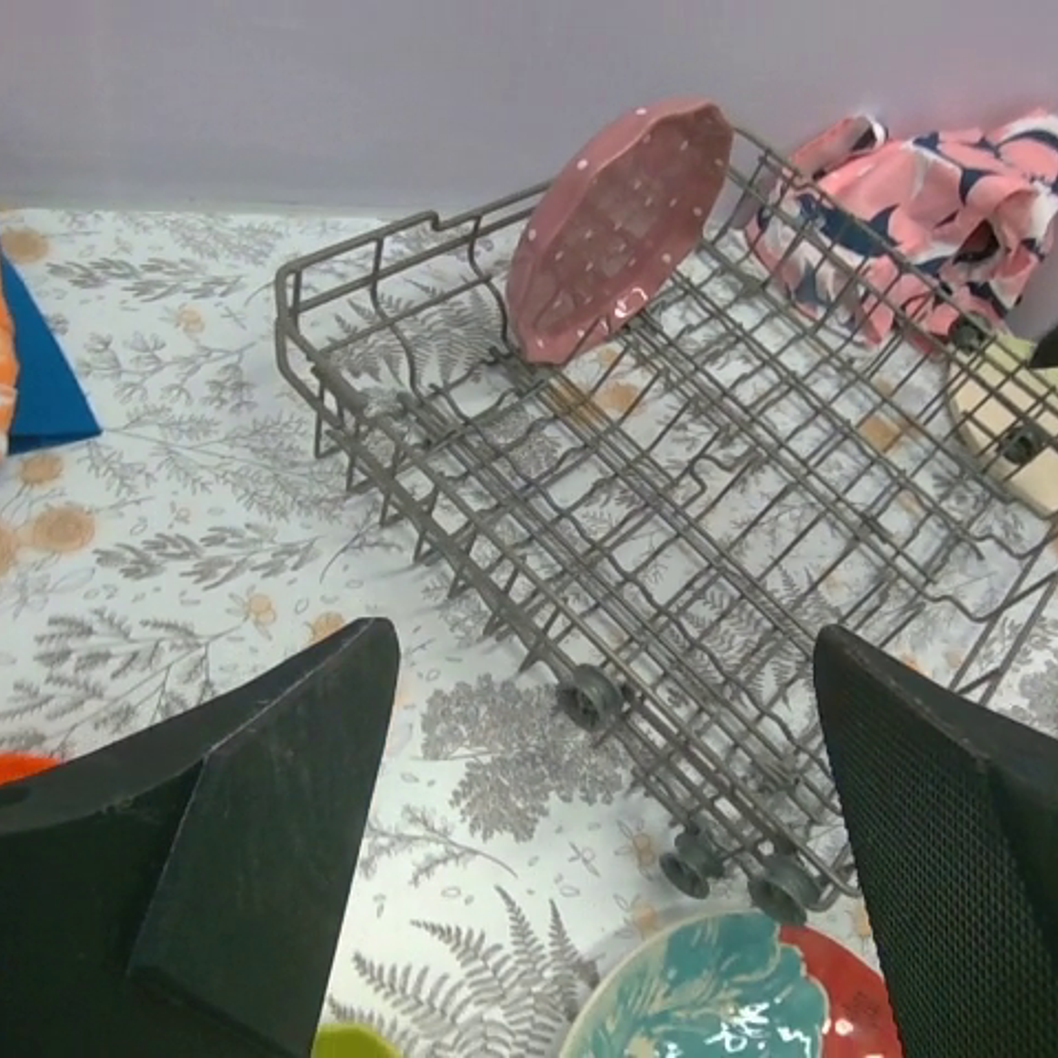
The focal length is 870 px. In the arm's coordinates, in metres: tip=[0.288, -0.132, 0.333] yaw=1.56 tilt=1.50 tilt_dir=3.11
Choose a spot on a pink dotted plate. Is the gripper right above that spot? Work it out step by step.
Pink dotted plate: at (620, 214)
Spot straight below the gripper: (356, 949)
Error right in the image: about 0.073 m
Error up in the image: about 0.404 m
Image right, in the arm's axes = (cos(yaw), sin(yaw)) = (cos(1.56), sin(1.56)) = (0.011, 1.000)
Image up, in the arm's axes = (-sin(yaw), cos(yaw)) = (-1.000, 0.011)
Move = error right * image right + error up * image up = 0.073 * (0.011, 1.000) + 0.404 * (-1.000, 0.011) = (-0.403, 0.077) m
Target = tip + move = (0.288, -0.132) + (-0.403, 0.077) = (-0.115, -0.055) m
Length of the move = sqrt((-0.403)^2 + 0.077^2) = 0.410 m
Lined up (within 0.02 m)? 0.410 >= 0.02, so no
